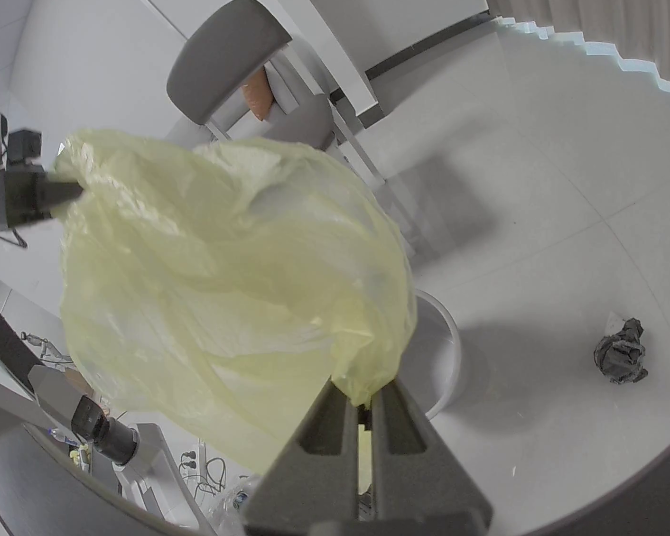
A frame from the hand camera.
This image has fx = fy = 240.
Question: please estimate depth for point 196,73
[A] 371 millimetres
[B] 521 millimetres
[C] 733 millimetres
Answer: B

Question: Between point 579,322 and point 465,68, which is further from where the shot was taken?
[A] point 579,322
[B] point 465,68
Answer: B

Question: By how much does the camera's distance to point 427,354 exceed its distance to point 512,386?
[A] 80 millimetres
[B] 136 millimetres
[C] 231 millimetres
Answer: B

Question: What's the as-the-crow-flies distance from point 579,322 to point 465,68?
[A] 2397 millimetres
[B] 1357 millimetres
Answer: B

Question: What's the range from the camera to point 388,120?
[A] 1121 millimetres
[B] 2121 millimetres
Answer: A

